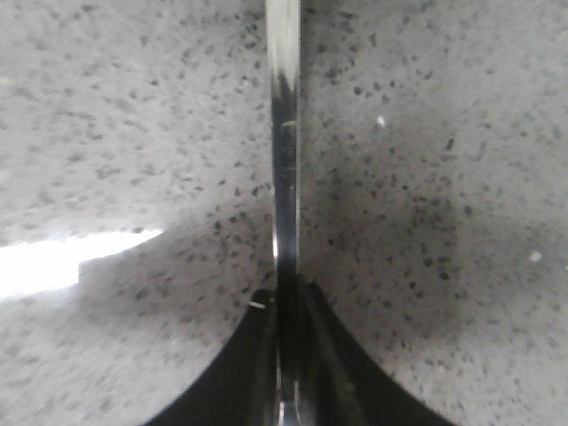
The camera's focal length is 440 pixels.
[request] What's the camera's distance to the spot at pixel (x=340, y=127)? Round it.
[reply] roughly 0.12 metres
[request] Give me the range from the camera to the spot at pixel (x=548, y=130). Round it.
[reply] roughly 0.13 metres
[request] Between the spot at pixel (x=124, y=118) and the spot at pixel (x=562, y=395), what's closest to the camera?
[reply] the spot at pixel (x=124, y=118)
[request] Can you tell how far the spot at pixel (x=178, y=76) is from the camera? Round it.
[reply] roughly 0.12 metres
